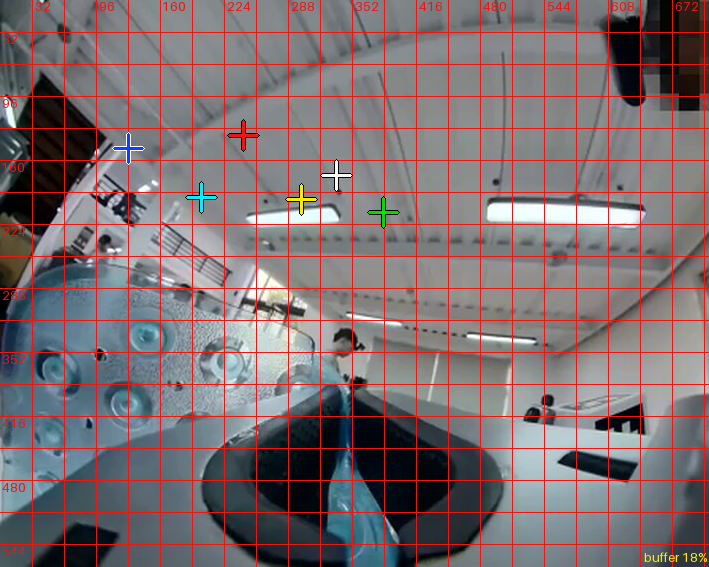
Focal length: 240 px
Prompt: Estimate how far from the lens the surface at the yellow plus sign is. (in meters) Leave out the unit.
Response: 2.52

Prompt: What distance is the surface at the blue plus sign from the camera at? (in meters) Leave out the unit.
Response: 1.88

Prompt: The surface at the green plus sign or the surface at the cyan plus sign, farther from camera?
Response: surface at the cyan plus sign

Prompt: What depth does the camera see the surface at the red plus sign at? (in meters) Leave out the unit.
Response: 1.85

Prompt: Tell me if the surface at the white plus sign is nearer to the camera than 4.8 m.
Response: Yes.

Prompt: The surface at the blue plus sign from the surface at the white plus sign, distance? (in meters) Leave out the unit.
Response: 2.54

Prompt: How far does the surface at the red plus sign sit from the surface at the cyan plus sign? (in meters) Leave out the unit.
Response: 1.53

